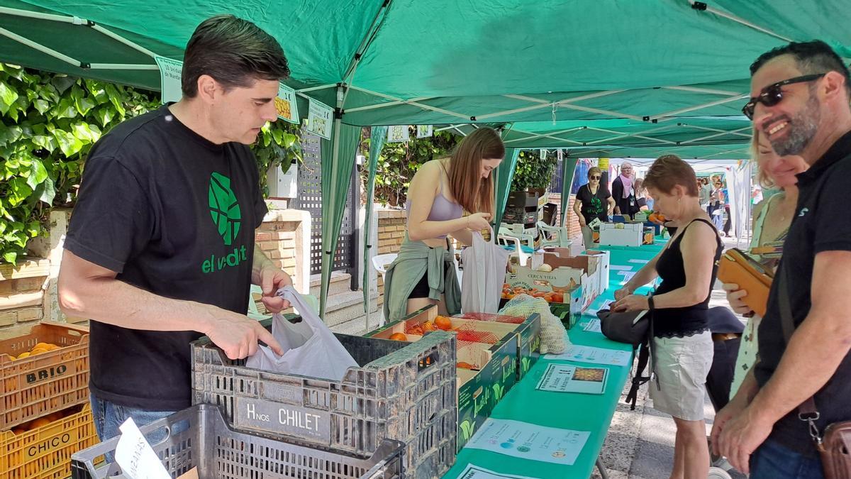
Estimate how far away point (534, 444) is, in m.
1.595
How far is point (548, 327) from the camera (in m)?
2.482
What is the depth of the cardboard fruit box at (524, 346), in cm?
227.9
